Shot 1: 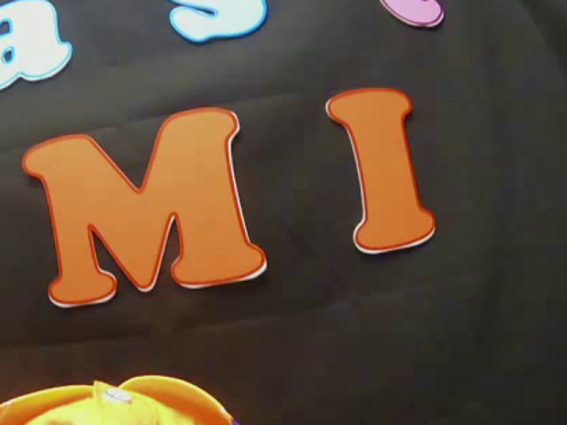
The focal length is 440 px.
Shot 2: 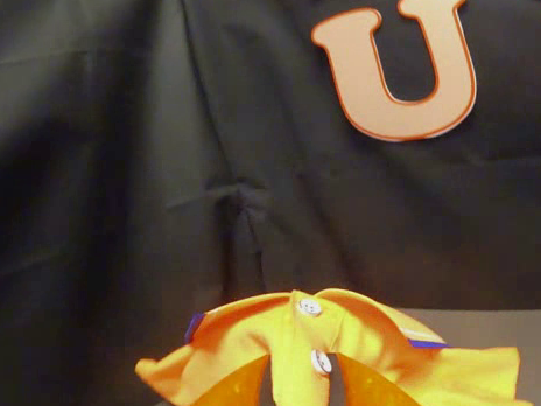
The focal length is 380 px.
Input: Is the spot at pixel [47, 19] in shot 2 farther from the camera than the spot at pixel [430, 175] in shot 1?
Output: nope
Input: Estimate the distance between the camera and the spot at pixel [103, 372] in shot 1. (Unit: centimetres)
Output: 65.8 centimeters
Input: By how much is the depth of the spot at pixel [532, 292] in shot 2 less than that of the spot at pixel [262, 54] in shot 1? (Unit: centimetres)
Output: 16.7 centimeters
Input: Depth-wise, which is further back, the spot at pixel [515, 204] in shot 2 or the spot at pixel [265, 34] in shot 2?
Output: the spot at pixel [265, 34] in shot 2
